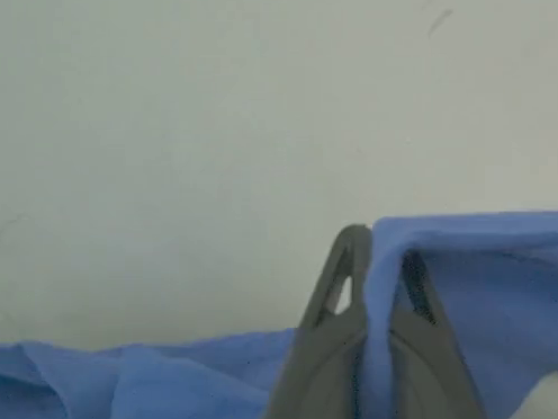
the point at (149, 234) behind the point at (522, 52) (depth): 7.7 centimetres
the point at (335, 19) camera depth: 23.1 centimetres
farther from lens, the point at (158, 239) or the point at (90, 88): the point at (158, 239)
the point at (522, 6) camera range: 22.2 centimetres
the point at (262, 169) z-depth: 28.2 centimetres
